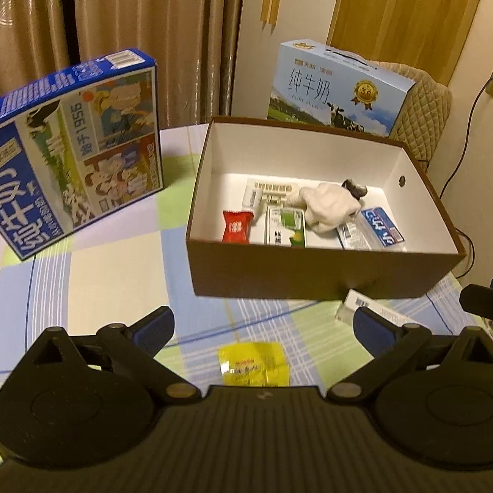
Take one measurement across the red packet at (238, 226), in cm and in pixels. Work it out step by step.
True size ≈ 3.5 cm
Opposite edges: (225, 226), (250, 227)
Apparent size = √((250 − 225)² + (227 − 226)²) = 25 px
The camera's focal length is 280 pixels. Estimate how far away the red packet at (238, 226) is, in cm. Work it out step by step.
Depth = focal length × true size ÷ apparent size = 280 × 3.5 ÷ 25 = 39.2 cm
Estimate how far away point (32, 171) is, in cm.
25.6
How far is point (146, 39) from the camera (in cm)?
98.6
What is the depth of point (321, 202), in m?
0.41
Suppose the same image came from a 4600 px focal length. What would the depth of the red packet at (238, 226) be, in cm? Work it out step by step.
Depth = focal length × true size ÷ apparent size = 4600 × 3.5 ÷ 25 = 644.0 cm
